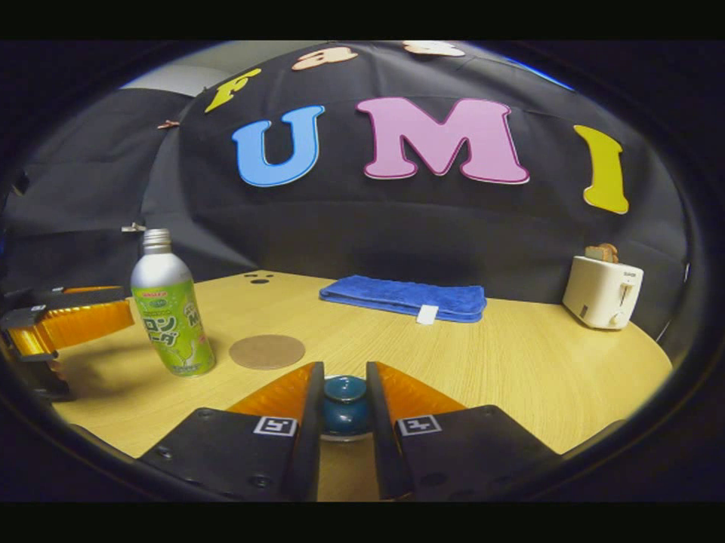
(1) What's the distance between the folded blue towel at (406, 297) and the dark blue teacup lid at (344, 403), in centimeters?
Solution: ~43.2 cm
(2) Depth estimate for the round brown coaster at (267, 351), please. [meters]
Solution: Roughly 0.303 m from the viewpoint.
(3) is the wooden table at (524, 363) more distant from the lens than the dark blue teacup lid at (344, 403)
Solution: Yes
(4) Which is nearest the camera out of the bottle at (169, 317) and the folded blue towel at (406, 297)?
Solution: The bottle is closer.
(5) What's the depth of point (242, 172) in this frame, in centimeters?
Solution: About 72.3 cm.
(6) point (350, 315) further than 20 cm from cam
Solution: Yes
